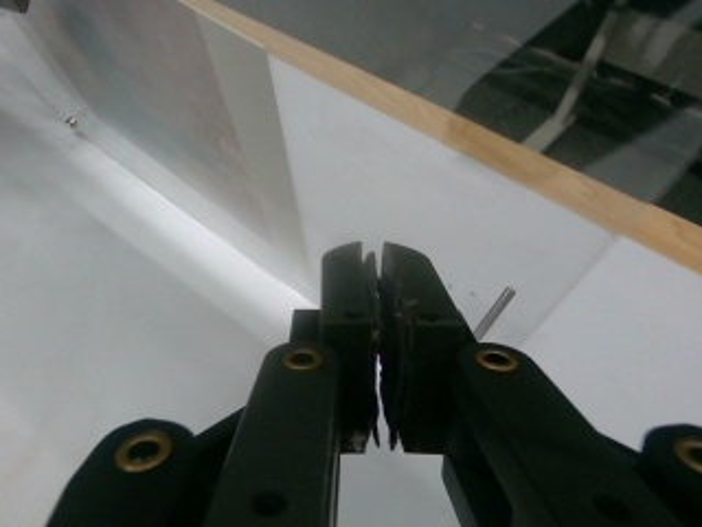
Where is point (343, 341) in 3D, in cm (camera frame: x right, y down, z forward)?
(-0.1, 1.3, 8.1)

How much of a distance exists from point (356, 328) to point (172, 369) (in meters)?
0.180

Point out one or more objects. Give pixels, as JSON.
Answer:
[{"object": "small metal pin", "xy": [494, 310]}]

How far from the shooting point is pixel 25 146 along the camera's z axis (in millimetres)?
325

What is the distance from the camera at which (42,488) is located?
7.44 inches

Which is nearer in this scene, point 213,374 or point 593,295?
point 213,374

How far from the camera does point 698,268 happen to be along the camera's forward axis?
1.197ft

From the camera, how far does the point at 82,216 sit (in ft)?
0.949

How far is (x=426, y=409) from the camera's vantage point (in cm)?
8.1

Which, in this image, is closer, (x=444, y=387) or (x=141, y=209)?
(x=444, y=387)

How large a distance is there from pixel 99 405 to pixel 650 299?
0.324 metres

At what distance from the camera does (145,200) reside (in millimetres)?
306

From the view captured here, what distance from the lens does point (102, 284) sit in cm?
25.8

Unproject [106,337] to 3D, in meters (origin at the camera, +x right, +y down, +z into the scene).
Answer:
(-0.126, 0.038, 0.237)

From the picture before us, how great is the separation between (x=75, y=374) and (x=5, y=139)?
21.1 centimetres

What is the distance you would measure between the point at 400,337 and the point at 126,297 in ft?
0.707

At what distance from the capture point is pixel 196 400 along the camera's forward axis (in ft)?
0.732

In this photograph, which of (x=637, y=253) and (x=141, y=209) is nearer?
(x=141, y=209)
